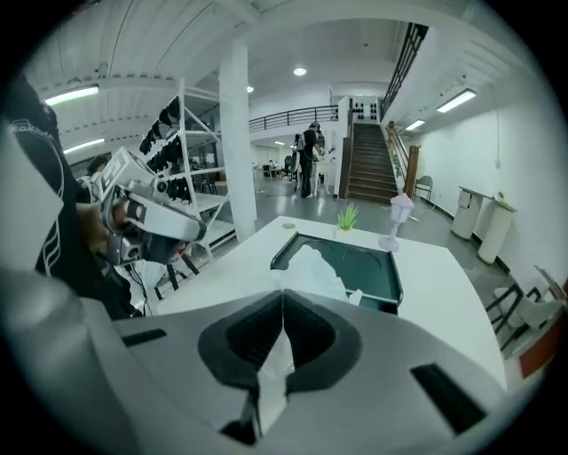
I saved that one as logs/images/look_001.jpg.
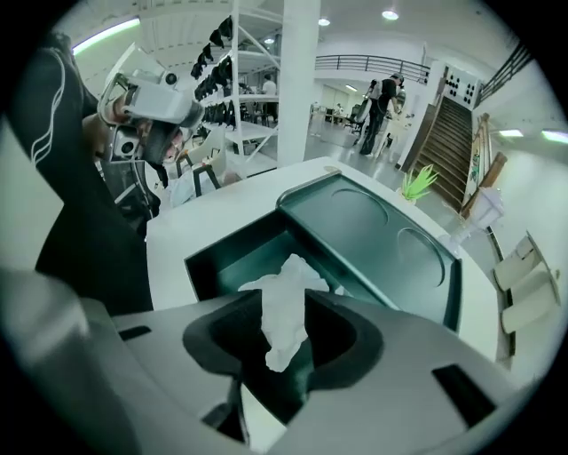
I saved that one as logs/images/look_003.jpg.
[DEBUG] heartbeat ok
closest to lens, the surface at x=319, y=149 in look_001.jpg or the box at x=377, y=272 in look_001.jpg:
box at x=377, y=272 in look_001.jpg
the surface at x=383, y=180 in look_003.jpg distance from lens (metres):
1.582
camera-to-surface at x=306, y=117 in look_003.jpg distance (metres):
1.155
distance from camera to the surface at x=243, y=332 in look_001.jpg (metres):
0.062
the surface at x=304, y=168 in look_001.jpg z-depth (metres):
2.734
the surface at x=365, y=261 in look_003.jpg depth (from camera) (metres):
0.109
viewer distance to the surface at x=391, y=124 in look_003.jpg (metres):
1.695
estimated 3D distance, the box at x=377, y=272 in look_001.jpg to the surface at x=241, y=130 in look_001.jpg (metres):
1.640
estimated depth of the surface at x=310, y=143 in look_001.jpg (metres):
2.436
